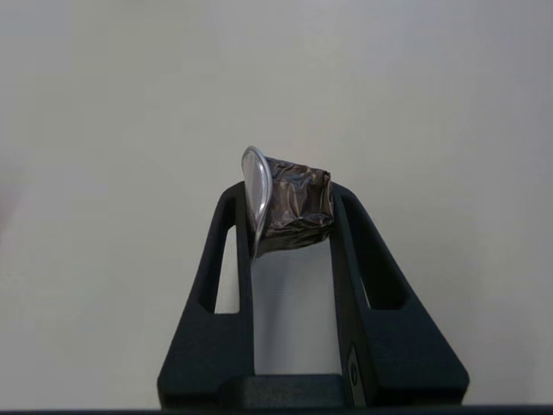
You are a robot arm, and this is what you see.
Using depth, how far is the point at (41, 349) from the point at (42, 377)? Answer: 10mm
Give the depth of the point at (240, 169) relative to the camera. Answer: 158mm
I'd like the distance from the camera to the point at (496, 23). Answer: 174mm
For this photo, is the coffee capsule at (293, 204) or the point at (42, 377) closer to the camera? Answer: the coffee capsule at (293, 204)
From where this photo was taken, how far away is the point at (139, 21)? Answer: 196mm
